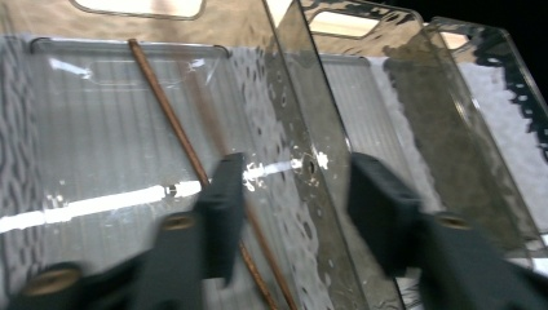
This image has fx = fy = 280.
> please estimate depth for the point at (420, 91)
Roughly 31.6 cm
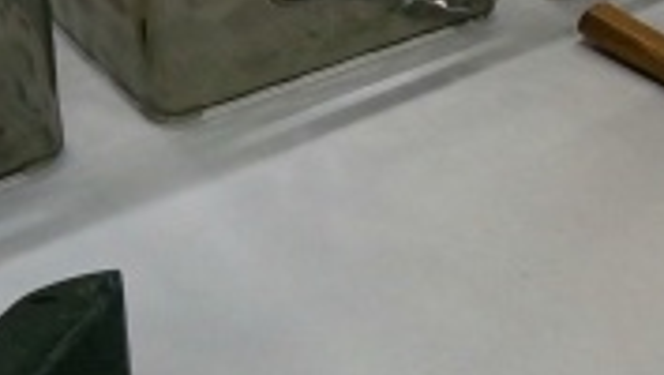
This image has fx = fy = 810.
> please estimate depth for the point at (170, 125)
Roughly 23.8 cm
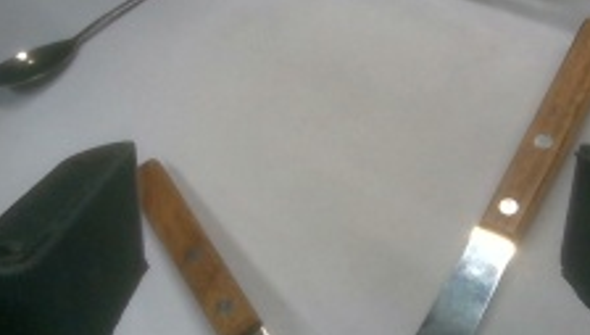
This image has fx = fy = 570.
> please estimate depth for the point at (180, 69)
Roughly 28.4 cm
